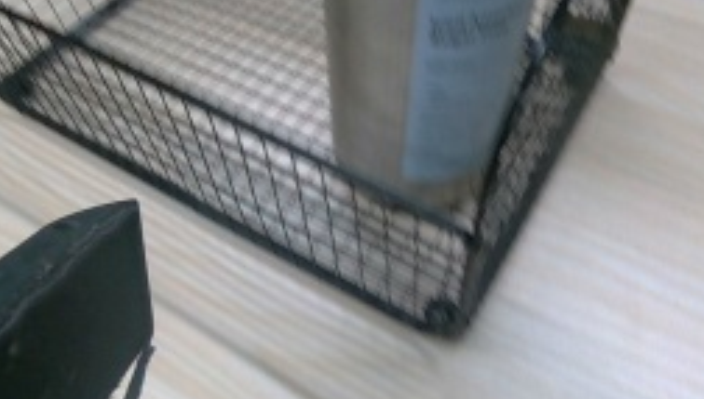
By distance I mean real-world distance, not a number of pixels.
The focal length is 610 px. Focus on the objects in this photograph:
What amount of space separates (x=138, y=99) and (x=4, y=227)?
0.105 m

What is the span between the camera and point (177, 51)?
40.1cm

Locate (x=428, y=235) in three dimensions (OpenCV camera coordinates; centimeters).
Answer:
(3.9, 1.8, 30.6)

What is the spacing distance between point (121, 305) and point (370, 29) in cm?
16.9

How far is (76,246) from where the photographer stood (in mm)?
68

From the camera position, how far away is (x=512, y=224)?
0.948 feet

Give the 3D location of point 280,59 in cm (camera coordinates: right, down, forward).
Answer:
(-4.5, -9.0, 38.9)

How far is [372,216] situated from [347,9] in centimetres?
12.2

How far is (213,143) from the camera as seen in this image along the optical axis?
1.160ft

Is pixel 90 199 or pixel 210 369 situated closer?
pixel 210 369

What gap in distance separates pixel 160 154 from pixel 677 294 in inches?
11.03

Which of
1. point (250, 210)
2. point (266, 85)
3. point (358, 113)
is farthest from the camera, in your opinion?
point (266, 85)

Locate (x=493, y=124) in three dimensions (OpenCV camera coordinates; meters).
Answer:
(0.061, -0.033, 0.260)

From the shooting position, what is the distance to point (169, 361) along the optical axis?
0.282m

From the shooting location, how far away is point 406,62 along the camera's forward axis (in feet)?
0.746

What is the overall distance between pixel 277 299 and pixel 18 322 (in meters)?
0.241

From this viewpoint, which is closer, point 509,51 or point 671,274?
point 509,51

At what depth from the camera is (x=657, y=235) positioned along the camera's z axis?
0.977 ft

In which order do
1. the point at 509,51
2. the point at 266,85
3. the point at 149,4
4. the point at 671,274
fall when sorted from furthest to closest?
1. the point at 149,4
2. the point at 266,85
3. the point at 671,274
4. the point at 509,51

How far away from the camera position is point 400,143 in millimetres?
264

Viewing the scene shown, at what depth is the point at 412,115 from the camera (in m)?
0.248

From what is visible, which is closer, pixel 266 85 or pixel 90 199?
pixel 90 199

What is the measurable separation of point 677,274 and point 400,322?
0.136 m
